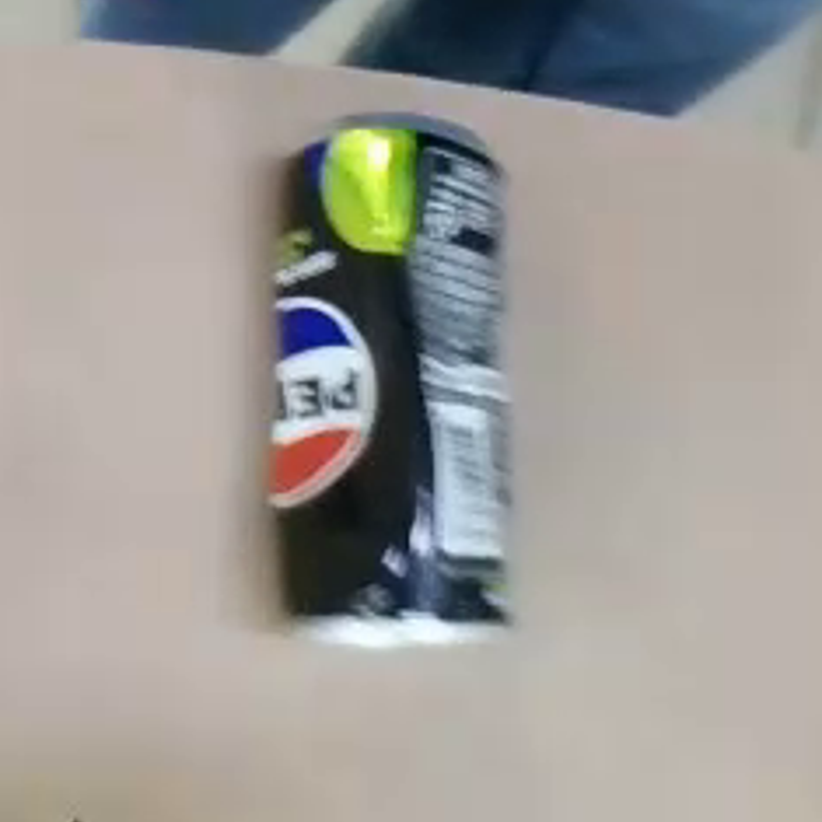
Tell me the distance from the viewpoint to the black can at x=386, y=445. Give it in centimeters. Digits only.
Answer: 26.2
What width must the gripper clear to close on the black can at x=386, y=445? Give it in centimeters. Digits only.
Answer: 5.0
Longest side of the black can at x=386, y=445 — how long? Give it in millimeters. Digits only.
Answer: 111
